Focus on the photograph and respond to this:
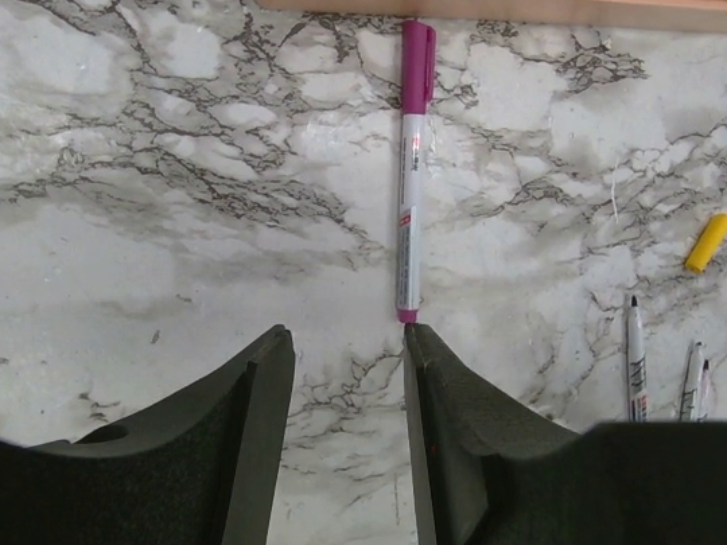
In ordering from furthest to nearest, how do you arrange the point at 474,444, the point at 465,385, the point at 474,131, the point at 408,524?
1. the point at 408,524
2. the point at 474,131
3. the point at 465,385
4. the point at 474,444

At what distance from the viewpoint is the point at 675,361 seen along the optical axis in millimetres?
361

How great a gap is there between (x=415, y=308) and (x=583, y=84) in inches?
6.26

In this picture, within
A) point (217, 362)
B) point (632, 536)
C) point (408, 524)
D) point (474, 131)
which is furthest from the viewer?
point (408, 524)

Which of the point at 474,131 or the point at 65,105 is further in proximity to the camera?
the point at 474,131

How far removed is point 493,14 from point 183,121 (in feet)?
0.498

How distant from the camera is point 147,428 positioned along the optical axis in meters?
0.077

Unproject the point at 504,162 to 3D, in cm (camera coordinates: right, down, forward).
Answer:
(7.4, -5.8, 27.7)

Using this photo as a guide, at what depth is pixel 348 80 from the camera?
0.236 meters

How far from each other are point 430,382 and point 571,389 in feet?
0.850

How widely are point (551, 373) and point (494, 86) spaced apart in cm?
17.0

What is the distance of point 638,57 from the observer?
301 millimetres

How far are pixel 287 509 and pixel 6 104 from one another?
21.2cm

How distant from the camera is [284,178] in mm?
233

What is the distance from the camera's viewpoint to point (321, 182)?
0.239m

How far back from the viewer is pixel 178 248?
0.220 m

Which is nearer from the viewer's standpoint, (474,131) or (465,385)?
(465,385)

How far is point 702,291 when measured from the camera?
361 millimetres

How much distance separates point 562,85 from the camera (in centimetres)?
28.3

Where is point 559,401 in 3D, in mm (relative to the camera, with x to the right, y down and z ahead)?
(121, 80, 324)

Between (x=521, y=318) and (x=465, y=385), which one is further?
(x=521, y=318)

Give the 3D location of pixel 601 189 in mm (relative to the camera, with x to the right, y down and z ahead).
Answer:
(140, -49, 307)

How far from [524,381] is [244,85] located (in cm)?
22.1
